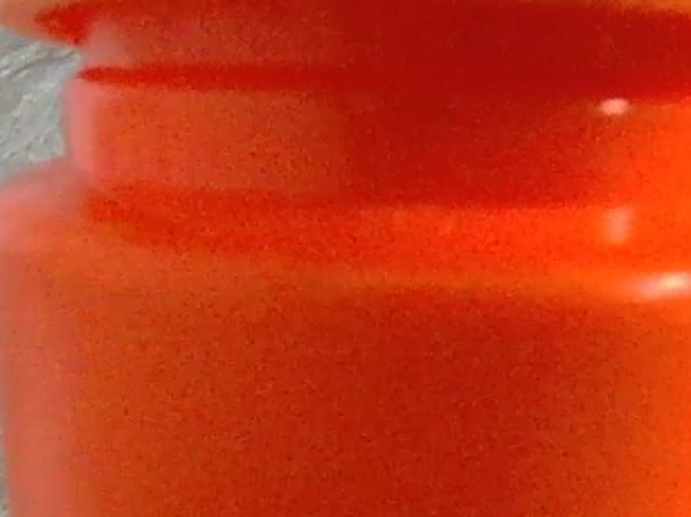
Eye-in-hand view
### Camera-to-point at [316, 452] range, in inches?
1.7

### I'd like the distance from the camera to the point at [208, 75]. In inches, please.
1.8

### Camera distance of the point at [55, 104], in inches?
17.0

